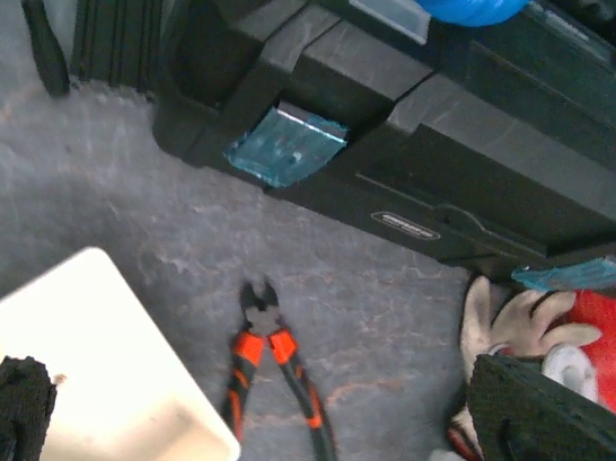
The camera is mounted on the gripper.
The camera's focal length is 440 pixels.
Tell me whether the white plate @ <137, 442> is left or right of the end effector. Left, that's it.
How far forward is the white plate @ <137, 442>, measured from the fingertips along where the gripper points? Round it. Around 14 cm forward.
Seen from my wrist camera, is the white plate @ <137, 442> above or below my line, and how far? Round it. 17 cm down relative to the gripper axis.
